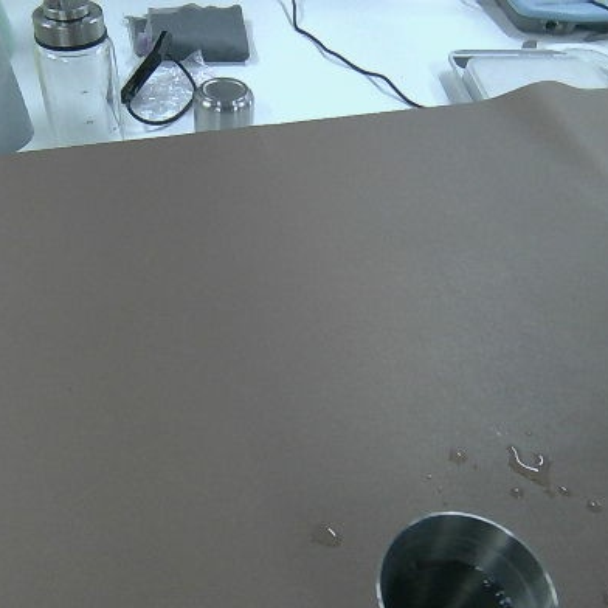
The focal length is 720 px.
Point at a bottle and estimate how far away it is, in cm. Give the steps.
Location: (76, 58)
Endpoints: (39, 75), (114, 66)
Apparent size = √((114 - 39)² + (75 - 66)²) = 76 px
Actual size ≈ 5.5 cm
Distance from the camera = focal length × actual size / apparent size = 720 × 5.5 / 76 = 52.1 cm
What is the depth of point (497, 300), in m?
0.425
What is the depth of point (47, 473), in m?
0.337
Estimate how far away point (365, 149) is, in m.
0.523
